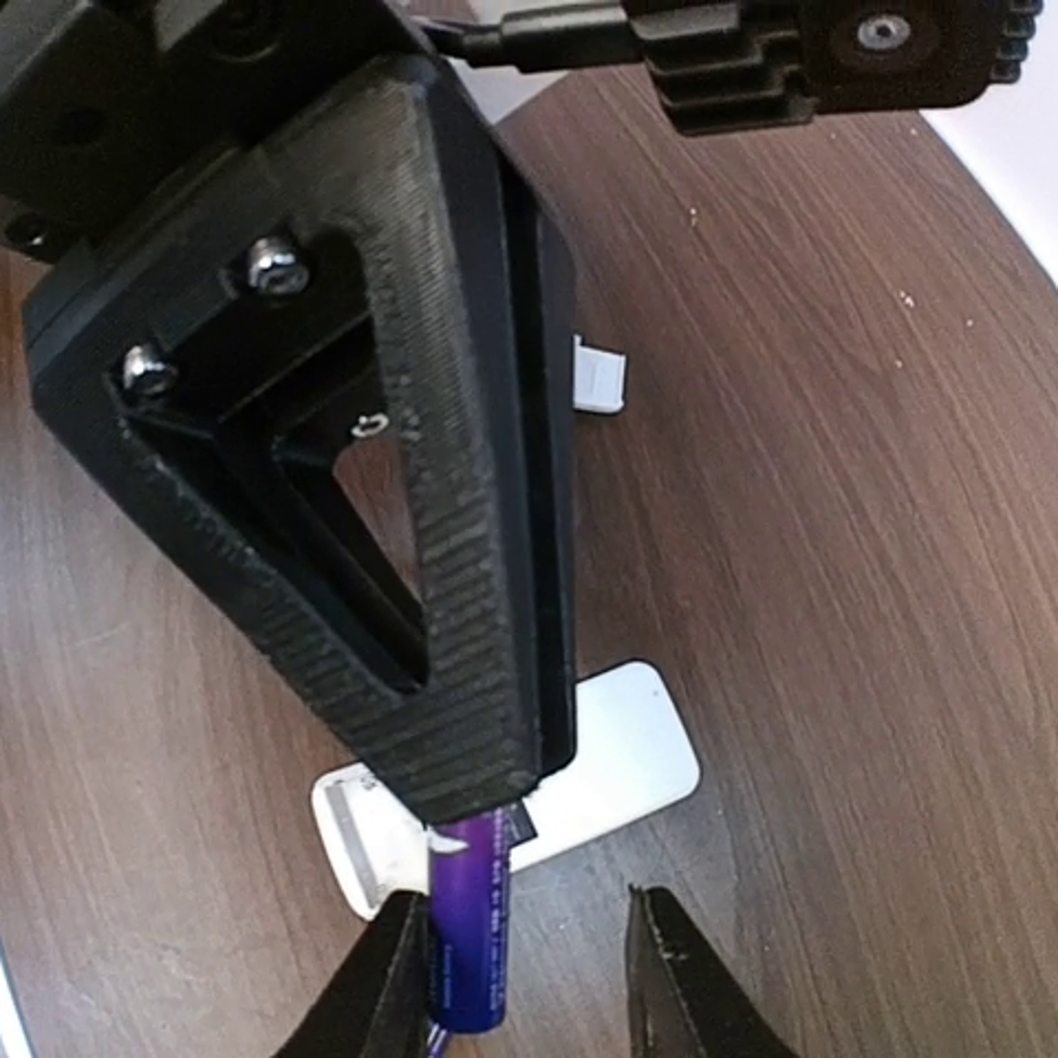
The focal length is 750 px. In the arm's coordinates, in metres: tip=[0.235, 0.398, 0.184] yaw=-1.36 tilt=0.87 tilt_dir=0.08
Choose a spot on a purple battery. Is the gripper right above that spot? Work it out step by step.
Purple battery: at (470, 854)
Spot straight below the gripper: (529, 925)
Offset right in the image: about -0.009 m
Offset up in the image: about 0.009 m
Image right, in the arm's axes = (cos(yaw), sin(yaw)) = (cos(-1.36), sin(-1.36)) = (0.209, -0.978)
Image up, in the arm's axes = (-sin(yaw), cos(yaw)) = (0.978, 0.209)
Move = offset right * image right + offset up * image up = -0.009 * (0.209, -0.978) + 0.009 * (0.978, 0.209) = (0.007, 0.011) m
New position = tip + move = (0.235, 0.398) + (0.007, 0.011) = (0.242, 0.409) m
Distance to move = sqrt(0.007^2 + 0.011^2) = 0.013 m
Lined up (within 0.02 m)? 0.013 < 0.02, so yes
